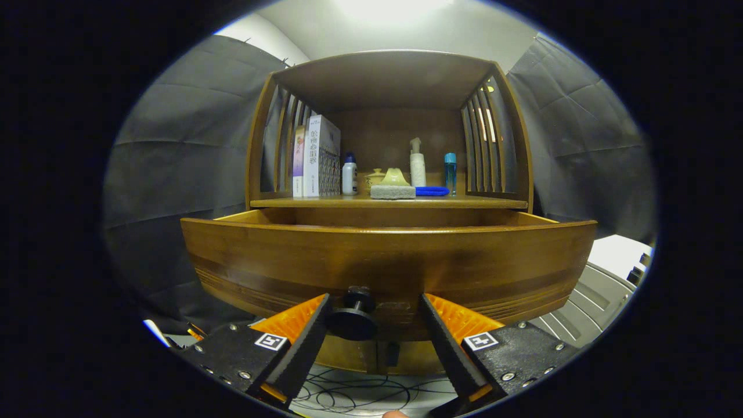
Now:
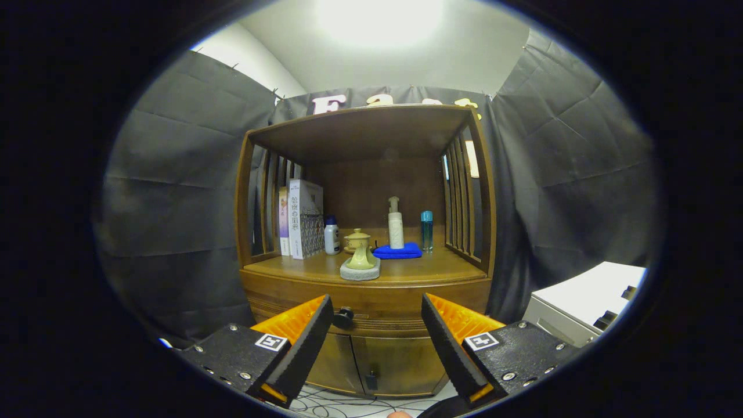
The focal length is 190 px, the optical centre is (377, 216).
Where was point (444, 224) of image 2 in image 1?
[466, 173]
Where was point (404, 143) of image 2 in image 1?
[428, 89]
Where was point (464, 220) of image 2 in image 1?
[491, 158]
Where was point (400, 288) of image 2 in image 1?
[441, 206]
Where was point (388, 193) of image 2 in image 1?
[409, 137]
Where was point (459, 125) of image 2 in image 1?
[483, 76]
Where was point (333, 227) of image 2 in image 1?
[352, 165]
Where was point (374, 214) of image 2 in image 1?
[393, 159]
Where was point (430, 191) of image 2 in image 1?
[452, 139]
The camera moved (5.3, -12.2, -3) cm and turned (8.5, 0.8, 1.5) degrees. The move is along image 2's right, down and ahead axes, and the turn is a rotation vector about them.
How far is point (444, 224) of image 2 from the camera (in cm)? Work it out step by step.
Same point in image 1: (466, 173)
Lens distortion: too large to triangulate
Depth: about 65.5 cm
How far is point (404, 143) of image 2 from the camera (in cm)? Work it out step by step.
Same point in image 1: (428, 89)
Lens distortion: too large to triangulate
Depth: about 52.7 cm
